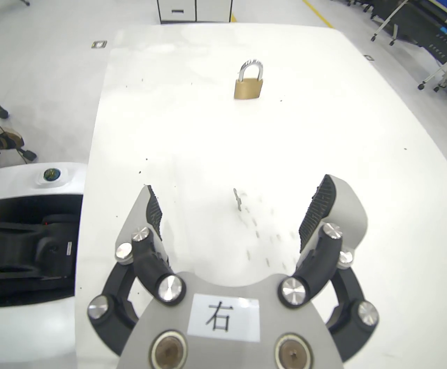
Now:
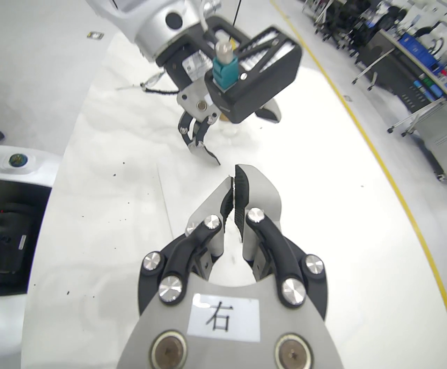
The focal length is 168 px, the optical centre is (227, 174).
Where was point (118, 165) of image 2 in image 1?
[141, 162]
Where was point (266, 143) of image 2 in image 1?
[289, 115]
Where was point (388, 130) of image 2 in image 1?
[419, 87]
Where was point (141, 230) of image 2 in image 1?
[173, 222]
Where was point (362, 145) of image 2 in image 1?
[398, 103]
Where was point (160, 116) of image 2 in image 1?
[174, 106]
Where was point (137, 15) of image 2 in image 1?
out of view
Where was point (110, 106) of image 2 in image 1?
[123, 105]
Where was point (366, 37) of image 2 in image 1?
out of view
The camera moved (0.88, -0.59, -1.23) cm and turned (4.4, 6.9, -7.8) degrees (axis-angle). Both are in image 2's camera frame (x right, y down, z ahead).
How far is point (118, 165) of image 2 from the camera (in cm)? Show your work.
Match in image 1: (141, 162)
Lens distortion: too large to triangulate
Estimated depth ≈ 22.2 cm
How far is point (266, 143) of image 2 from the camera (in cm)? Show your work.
Match in image 1: (289, 115)
Lens distortion: small
Without the rotation = (289, 115) rotated by (-4.4, -6.9, 7.8) degrees = (272, 138)
Shift in x = 272 - 266 = 6 px, too small to triangulate
Estimated depth ≈ 31.2 cm
